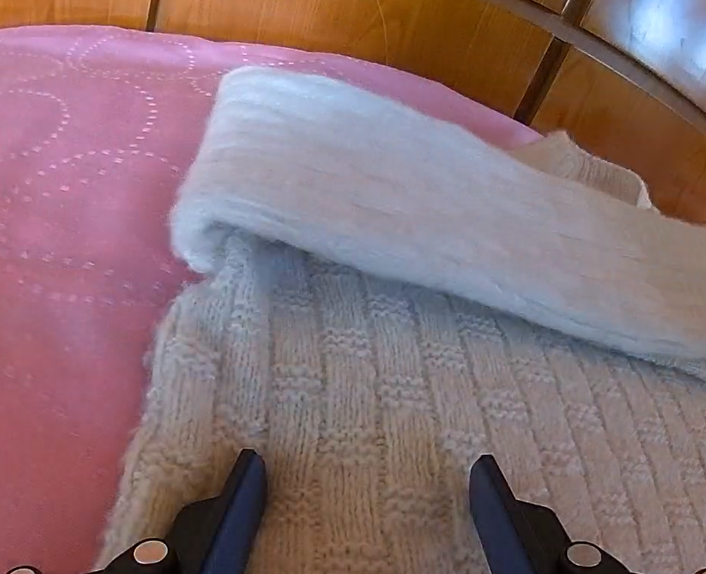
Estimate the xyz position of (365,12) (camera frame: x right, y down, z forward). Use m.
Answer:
(0.010, -0.271, 0.400)

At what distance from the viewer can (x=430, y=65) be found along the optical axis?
426 millimetres

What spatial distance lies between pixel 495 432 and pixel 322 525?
0.065m

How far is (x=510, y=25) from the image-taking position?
39.0 centimetres

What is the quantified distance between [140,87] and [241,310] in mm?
223

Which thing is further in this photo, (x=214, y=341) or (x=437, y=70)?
(x=437, y=70)

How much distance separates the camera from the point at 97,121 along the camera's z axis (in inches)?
9.10

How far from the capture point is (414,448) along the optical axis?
0.418 ft

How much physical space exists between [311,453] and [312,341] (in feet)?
0.133

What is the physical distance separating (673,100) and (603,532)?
49.2 cm

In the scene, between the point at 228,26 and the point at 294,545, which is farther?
the point at 228,26

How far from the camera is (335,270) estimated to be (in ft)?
0.580

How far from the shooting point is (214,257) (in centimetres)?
16.0

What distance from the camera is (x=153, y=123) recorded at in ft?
0.796

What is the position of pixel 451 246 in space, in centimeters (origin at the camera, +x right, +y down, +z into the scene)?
(3.7, -1.6, 17.5)

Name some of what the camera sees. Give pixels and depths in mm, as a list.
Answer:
- pale knitted sweater (408, 451): 126 mm

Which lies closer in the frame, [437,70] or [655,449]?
[655,449]

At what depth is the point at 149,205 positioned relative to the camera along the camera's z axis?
0.621 feet
